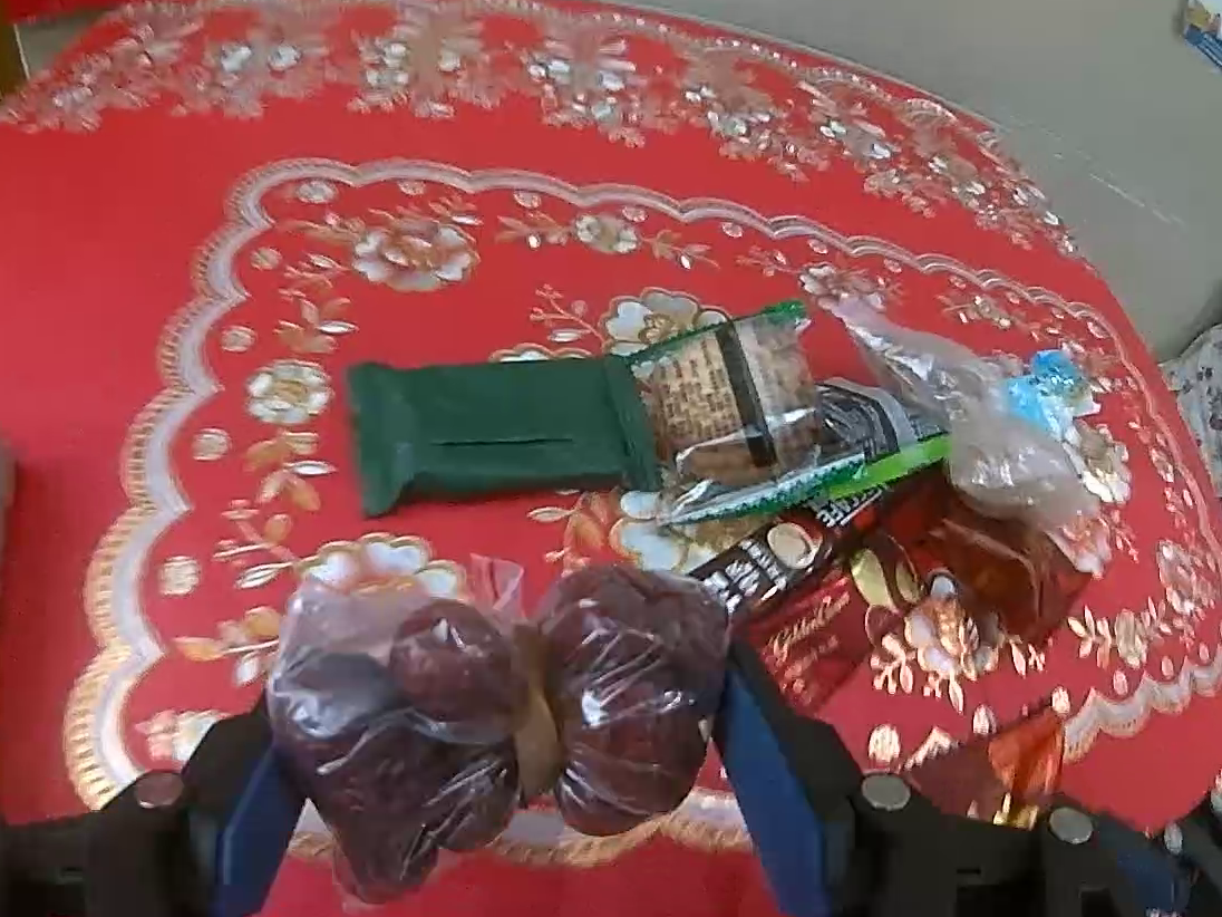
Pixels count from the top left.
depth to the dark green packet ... 20.2 cm
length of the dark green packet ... 9.4 cm
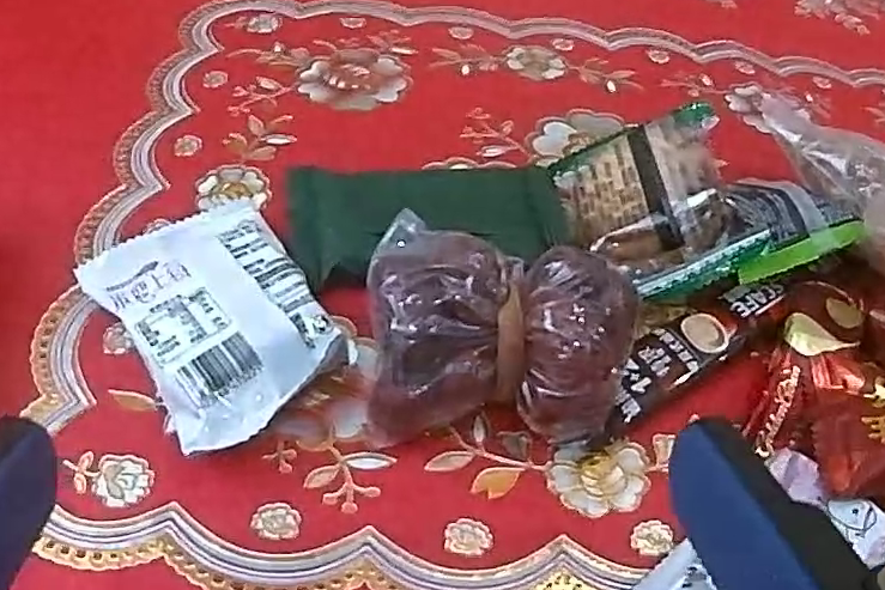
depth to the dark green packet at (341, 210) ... 24.4 cm
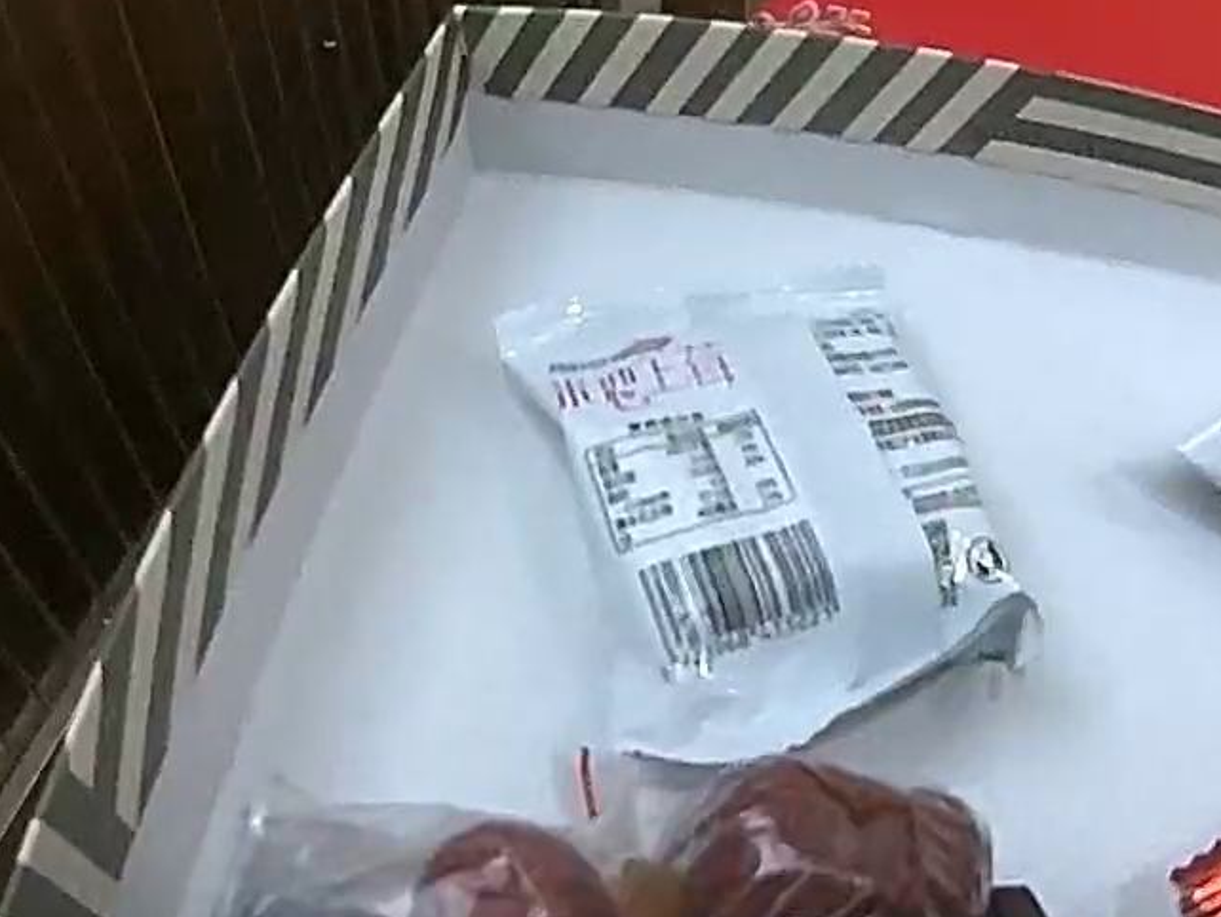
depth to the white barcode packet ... 14.4 cm
